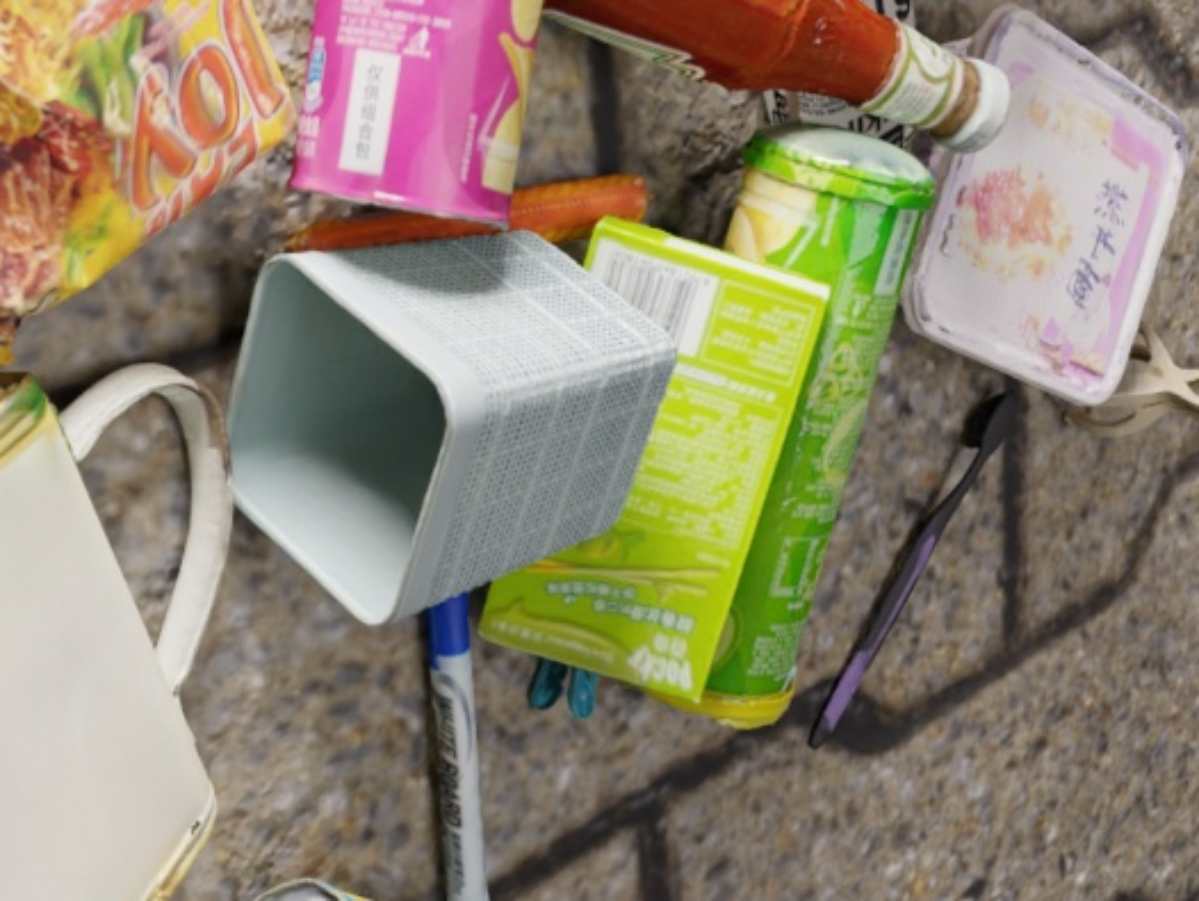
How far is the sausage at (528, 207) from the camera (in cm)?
70.5
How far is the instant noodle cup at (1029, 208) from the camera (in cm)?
89.4
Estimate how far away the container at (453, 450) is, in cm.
66.0
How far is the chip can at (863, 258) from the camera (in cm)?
78.0
